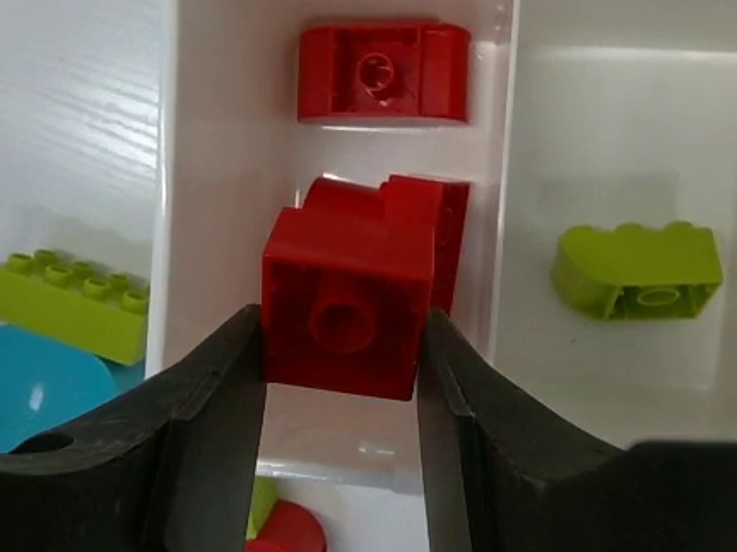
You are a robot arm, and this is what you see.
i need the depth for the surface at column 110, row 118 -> 0.265 m
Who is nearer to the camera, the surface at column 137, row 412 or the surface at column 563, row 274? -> the surface at column 137, row 412
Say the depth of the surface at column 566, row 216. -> 0.248 m
